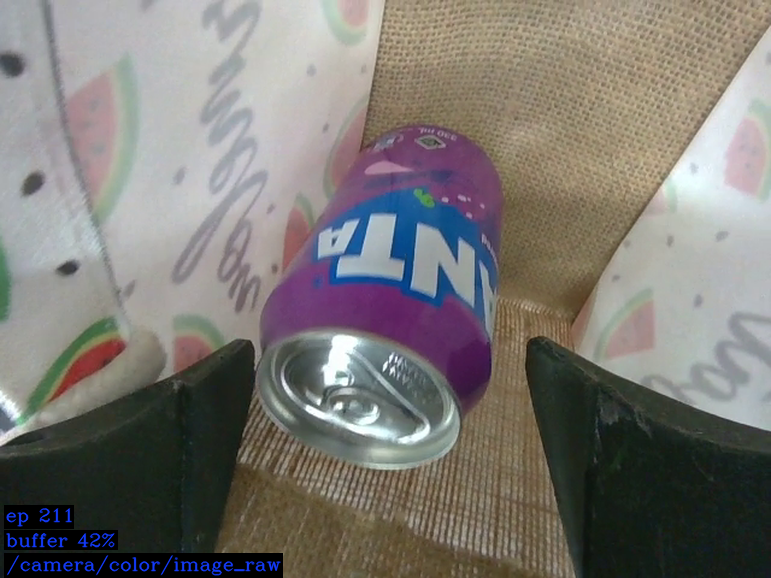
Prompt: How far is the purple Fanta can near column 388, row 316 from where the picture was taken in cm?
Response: 10.7 cm

